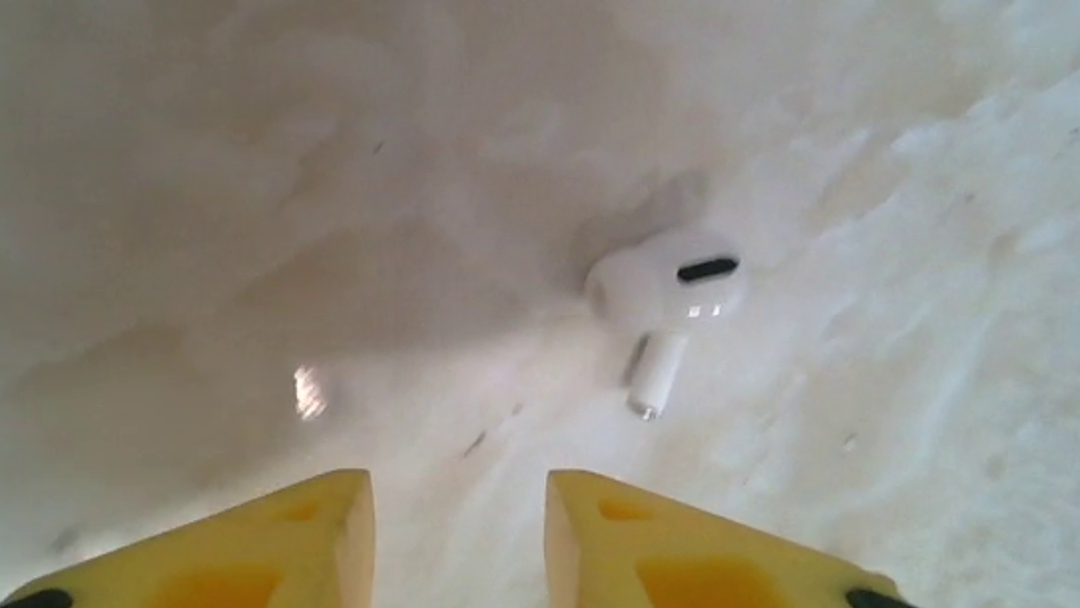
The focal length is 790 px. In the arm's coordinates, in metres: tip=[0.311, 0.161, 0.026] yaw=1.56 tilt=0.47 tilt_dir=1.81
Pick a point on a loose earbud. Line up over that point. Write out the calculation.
Loose earbud: at (672, 304)
Where the gripper would land: (400, 424)
Error right in the image: about 0.048 m
Error up in the image: about 0.008 m
Image right, in the arm's axes = (cos(yaw), sin(yaw)) = (cos(1.56), sin(1.56)) = (0.011, 1.000)
Image up, in the arm's axes = (-sin(yaw), cos(yaw)) = (-1.000, 0.011)
Move = error right * image right + error up * image up = 0.048 * (0.011, 1.000) + 0.008 * (-1.000, 0.011) = (-0.007, 0.048) m
New position = tip + move = (0.311, 0.161) + (-0.007, 0.048) = (0.304, 0.209) m
Length of the move = sqrt((-0.007)^2 + 0.048^2) = 0.049 m
Lined up to begin with (within 0.02 m)? 0.049 >= 0.02, so no
